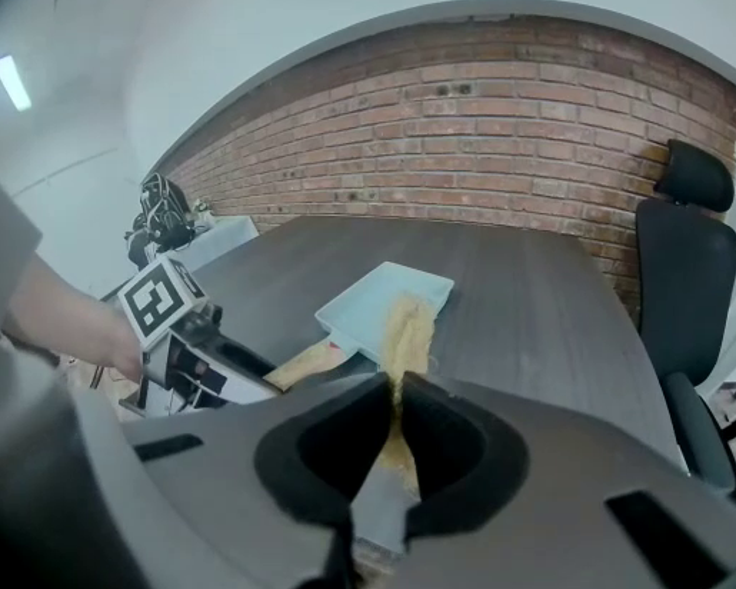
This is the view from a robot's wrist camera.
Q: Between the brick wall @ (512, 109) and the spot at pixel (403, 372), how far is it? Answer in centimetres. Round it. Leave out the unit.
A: 74
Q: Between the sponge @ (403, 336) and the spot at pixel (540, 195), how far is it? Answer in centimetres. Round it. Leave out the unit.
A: 71
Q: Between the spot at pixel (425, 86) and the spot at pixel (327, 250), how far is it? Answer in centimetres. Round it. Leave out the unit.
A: 60
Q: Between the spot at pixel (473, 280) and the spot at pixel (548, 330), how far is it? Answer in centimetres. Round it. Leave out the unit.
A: 18
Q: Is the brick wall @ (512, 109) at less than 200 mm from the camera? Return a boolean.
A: false
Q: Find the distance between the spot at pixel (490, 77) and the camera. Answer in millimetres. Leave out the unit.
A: 371
